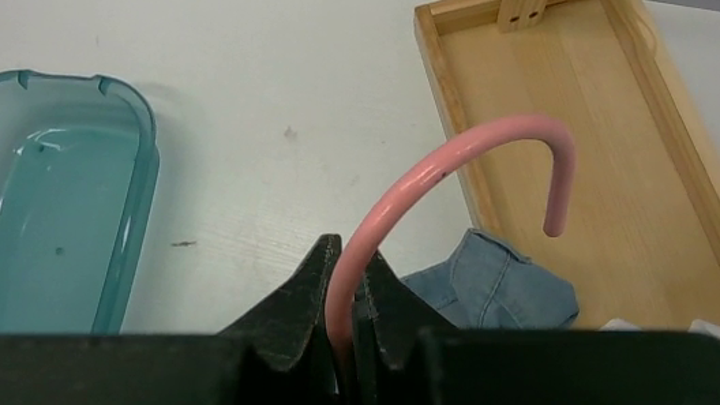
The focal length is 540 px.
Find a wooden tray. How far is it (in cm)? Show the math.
Pixel: (659, 247)
Edge pixels: (476, 223), (696, 117)
Size in pixels = √((696 - 476)² + (223 - 117)²) = 244 px
Actual size ≈ 24.3 cm
Depth = focal length × actual size / size in pixels = 540 × 24.3 / 244 = 53.8 cm
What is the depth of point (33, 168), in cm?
64.2
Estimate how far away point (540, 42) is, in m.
0.617
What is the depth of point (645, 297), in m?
0.522
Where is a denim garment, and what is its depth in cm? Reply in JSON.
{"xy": [487, 287], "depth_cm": 44.5}
